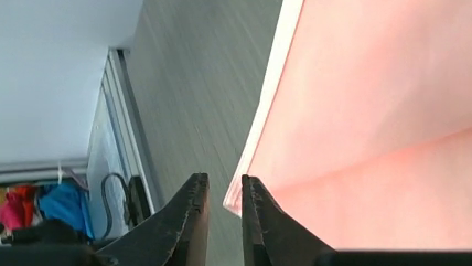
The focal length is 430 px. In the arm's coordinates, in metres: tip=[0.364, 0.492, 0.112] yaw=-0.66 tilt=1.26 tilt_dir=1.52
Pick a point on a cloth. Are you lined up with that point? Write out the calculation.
Cloth: pixel (419, 118)
Going straight down, the gripper lands at: (395, 172)
Error right in the picture ≈ 0.014 m
Error up in the picture ≈ 0.024 m
Picture right, in the arm's axes = (cos(yaw), sin(yaw)) = (cos(-0.66), sin(-0.66)) = (0.790, -0.613)
Picture up, in the arm's axes = (-sin(yaw), cos(yaw)) = (0.613, 0.790)
Move = error right × picture right + error up × picture up = 0.014 × (0.790, -0.613) + 0.024 × (0.613, 0.790) = (0.026, 0.010) m
Goal = tip + move = (0.364, 0.492) + (0.026, 0.010) = (0.390, 0.502) m
Length of the move = √(0.026² + 0.010²) = 0.028 m
Lined up (within 0.02 m)? 0.028 ≥ 0.02, so no
